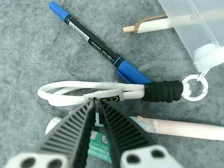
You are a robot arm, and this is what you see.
So which is further, the spot at (138, 120) or the blue pen at (94, 43)?
A) the spot at (138, 120)
B) the blue pen at (94, 43)
B
How far away does the spot at (205, 6) sit from the point where this was shot?
A) 3.2 in
B) 5.9 in
B
Compared with the spot at (105, 79), is the spot at (45, 13) closer to the camera?
A) No
B) Yes
A
Find the depth of the spot at (127, 26).
A) 7.0 in
B) 4.0 in
A
What is the true 3D distance from the blue pen at (94, 43) to the spot at (179, 47)?
A) 6.3 in
B) 11.4 in
C) 3.5 in
D) 20.5 in
C
